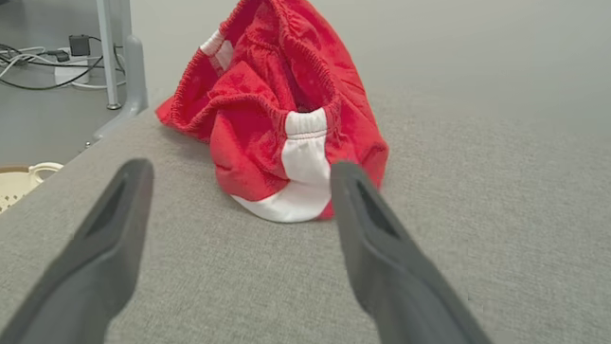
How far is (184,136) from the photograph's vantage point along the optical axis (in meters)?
0.389

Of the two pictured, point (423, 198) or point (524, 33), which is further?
point (524, 33)

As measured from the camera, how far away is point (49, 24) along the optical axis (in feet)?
5.709

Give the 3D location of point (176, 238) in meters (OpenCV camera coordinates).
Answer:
(-0.081, 0.042, 0.286)

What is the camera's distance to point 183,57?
94.4 cm

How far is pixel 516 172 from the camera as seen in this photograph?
376mm

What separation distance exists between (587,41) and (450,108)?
36.3 centimetres

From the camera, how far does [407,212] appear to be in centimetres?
31.9

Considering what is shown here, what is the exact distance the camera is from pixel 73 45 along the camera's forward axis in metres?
1.455

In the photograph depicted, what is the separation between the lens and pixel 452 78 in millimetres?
786

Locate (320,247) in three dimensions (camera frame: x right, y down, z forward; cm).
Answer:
(0.8, 4.6, 28.8)

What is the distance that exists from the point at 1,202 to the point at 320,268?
0.669 metres

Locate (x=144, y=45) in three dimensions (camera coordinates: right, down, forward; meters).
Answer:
(-0.351, -0.277, 0.963)

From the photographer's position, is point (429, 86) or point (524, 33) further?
point (429, 86)

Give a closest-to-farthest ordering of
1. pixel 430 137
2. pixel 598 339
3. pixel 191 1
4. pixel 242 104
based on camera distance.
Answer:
1. pixel 598 339
2. pixel 242 104
3. pixel 430 137
4. pixel 191 1

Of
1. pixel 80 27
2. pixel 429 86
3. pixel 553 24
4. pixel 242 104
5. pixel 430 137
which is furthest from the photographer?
pixel 80 27

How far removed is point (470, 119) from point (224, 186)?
0.882 feet

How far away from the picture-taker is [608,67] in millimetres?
707

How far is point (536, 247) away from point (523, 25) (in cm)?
52.3

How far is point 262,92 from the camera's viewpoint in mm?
326

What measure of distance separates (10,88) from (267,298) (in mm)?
1466

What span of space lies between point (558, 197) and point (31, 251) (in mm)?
360

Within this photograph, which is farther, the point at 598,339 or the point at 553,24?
the point at 553,24
